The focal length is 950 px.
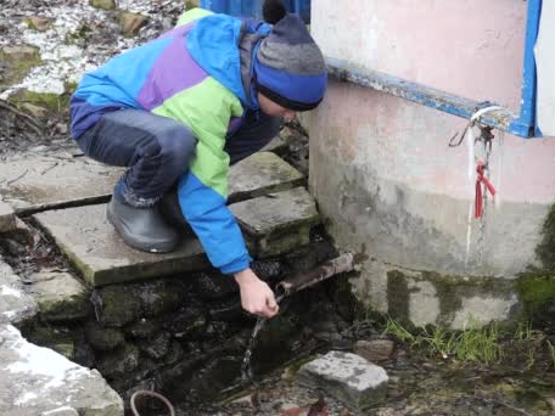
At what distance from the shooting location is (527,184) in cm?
323

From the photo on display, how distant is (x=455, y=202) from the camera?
3263 millimetres

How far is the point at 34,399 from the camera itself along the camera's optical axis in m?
2.35

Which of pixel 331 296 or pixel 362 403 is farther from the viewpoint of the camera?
pixel 331 296

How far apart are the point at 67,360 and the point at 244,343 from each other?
1060 millimetres

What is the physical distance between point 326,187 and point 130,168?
0.79 meters

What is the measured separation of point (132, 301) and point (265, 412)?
585 mm

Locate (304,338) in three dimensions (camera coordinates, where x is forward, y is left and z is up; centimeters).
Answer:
(359, -10, -49)

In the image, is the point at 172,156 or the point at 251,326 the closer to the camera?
the point at 172,156

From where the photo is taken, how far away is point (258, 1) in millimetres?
4366

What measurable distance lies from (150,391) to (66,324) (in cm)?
36

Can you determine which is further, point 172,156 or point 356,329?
point 356,329

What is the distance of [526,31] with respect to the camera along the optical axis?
106 inches

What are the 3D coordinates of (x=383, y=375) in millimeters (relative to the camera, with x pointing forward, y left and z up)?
(3143, -350, -550)

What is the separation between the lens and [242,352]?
11.4 ft

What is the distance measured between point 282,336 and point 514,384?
0.86m

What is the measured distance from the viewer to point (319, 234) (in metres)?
3.72

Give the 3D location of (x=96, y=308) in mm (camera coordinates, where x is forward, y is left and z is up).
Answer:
(3154, 599, -333)

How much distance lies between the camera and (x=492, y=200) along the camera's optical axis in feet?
10.6

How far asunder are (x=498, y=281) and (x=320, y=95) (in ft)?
3.06

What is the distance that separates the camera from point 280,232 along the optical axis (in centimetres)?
356
